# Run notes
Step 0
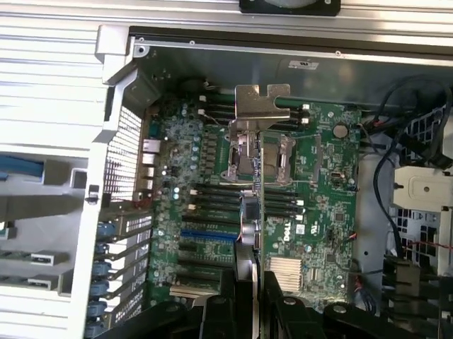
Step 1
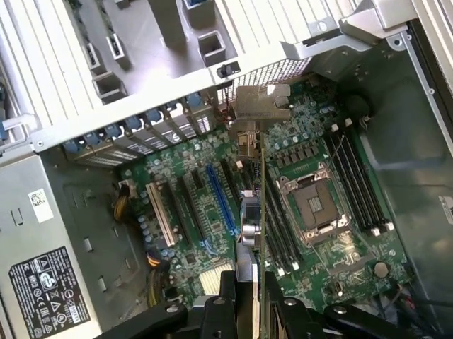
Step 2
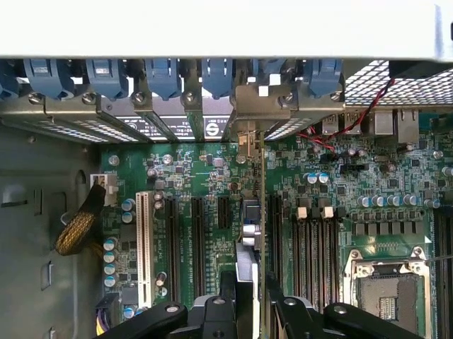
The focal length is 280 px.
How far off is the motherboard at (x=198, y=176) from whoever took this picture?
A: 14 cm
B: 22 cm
B
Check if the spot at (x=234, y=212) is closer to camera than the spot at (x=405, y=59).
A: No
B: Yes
A
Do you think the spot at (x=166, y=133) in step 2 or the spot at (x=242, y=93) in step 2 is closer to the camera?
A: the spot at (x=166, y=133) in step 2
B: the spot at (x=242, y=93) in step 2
B
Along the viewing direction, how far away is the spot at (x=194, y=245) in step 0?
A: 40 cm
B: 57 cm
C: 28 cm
A
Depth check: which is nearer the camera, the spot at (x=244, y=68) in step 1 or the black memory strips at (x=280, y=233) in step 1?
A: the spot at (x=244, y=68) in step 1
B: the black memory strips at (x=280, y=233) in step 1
A
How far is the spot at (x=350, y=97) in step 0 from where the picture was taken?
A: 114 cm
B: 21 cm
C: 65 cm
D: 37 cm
D
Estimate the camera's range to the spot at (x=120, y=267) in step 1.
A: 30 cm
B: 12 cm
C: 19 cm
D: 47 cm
A
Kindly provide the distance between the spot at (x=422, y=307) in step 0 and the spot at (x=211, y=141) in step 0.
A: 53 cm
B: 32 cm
B
